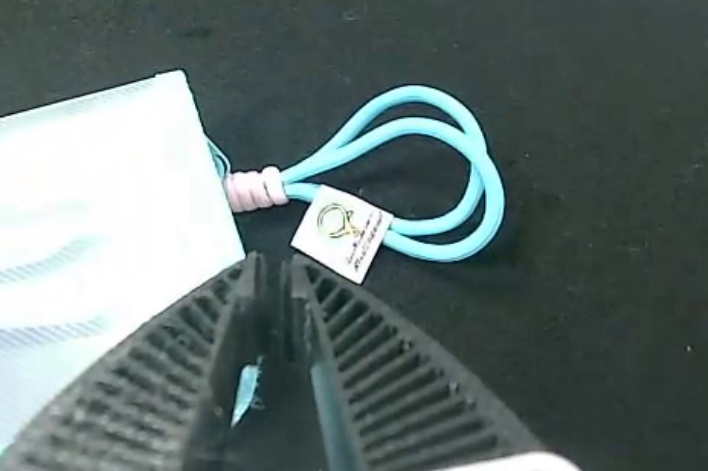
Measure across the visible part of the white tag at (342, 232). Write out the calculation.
Physical span ≈ 2.8 cm
Opposite edges: (305, 214), (376, 249)
Span in the image = √((376 − 305)² + (249 − 214)²) = 79 px
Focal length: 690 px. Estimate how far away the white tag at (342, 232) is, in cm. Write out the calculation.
Depth = focal length × physical span ÷ span in the image = 690 × 2.8 ÷ 79 = 24.5 cm
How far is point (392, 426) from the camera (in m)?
0.092
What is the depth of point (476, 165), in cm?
23.8
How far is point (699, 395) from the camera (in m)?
0.208
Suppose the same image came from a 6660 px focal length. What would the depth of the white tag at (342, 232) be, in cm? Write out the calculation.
Depth = focal length × physical span ÷ span in the image = 6660 × 2.8 ÷ 79 = 236.1 cm
